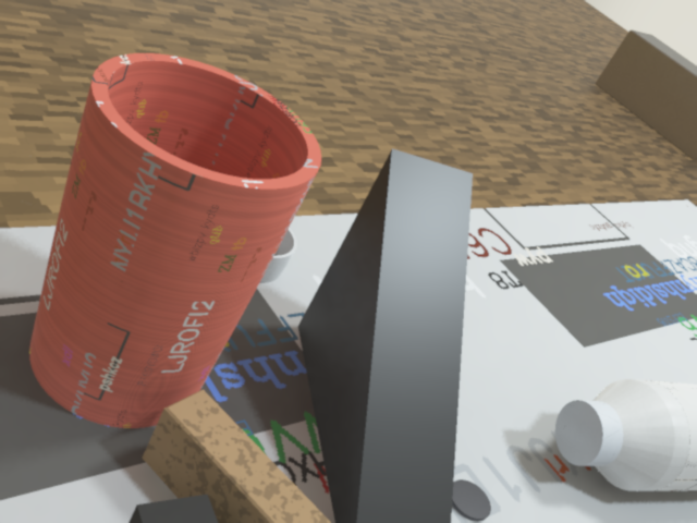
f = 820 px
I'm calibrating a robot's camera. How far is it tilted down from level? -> Approx. 31°.
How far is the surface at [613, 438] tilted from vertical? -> Approx. 41°.
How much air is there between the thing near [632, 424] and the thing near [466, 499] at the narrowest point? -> Approx. 5.0 cm.
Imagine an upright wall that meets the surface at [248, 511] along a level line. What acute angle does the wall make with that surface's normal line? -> Approx. 90°.
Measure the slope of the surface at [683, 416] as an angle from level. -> Approx. 21°.
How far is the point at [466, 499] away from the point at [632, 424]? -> Approx. 8.8 cm.
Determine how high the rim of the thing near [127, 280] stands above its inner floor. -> Approx. 11.3 cm.
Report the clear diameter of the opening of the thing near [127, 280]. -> Approx. 6.9 cm.
